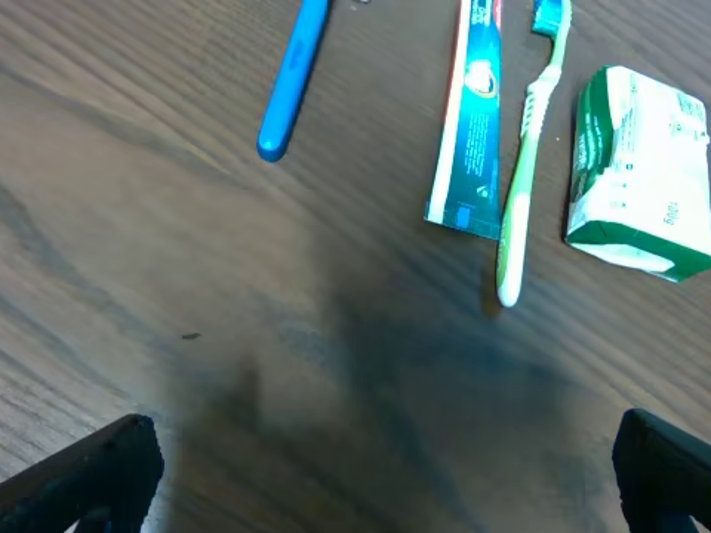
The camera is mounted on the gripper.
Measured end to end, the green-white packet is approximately 0.085 metres.
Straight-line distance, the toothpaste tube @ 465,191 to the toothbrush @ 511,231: 0.025 metres.
